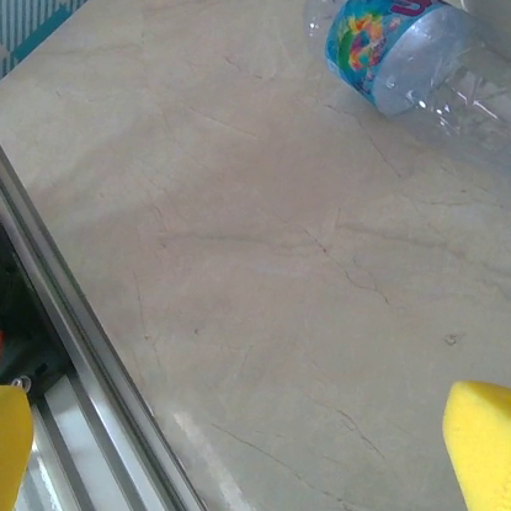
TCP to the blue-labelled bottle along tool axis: 20.7 centimetres
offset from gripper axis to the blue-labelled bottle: 10.6 centimetres right / 3.6 centimetres up
